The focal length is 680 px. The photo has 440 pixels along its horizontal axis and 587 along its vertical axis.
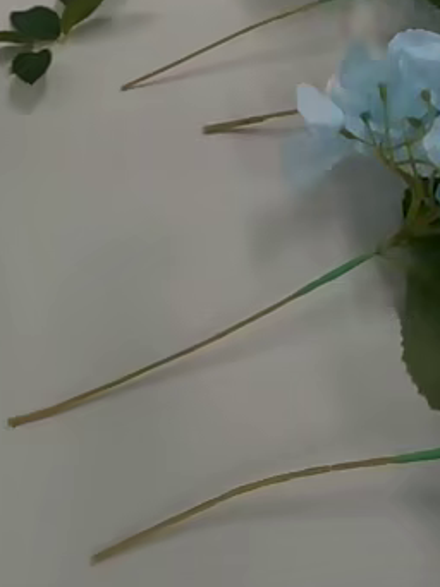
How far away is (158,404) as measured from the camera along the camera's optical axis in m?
0.335

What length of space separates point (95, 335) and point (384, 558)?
175 mm

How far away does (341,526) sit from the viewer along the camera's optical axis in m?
0.294

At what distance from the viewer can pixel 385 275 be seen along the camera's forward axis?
34.7 cm

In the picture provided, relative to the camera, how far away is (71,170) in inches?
16.53

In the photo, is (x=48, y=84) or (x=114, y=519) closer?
(x=114, y=519)

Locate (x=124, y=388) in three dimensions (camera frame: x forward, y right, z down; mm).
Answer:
(341, -47, 46)

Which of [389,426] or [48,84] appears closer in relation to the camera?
[389,426]

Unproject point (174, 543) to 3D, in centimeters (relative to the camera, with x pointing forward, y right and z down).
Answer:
(30.2, -1.9, 10.7)

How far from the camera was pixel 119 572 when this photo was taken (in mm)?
300

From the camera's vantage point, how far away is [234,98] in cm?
42.8

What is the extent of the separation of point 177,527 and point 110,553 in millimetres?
31

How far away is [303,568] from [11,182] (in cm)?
28.1

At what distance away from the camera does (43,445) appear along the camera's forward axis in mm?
334

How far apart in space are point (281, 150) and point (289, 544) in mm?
219

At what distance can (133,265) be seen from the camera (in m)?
0.377

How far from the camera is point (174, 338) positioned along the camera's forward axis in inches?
13.78

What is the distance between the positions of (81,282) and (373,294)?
158 mm

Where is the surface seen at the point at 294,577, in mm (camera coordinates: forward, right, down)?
(287, 31, 116)

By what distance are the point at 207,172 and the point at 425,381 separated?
0.175m
